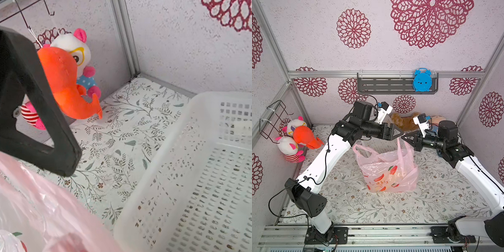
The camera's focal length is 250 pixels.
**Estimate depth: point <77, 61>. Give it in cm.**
67.6 cm.

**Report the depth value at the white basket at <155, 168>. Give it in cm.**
43.5 cm.

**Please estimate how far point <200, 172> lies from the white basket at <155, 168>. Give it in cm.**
13.8 cm.

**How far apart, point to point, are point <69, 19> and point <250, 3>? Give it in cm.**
44.8 cm.

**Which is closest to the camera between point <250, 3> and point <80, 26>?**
Point <250, 3>.

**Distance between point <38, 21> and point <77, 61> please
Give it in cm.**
14.4 cm.

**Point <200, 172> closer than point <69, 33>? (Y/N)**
Y.

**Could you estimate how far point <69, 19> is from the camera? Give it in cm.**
72.0 cm.

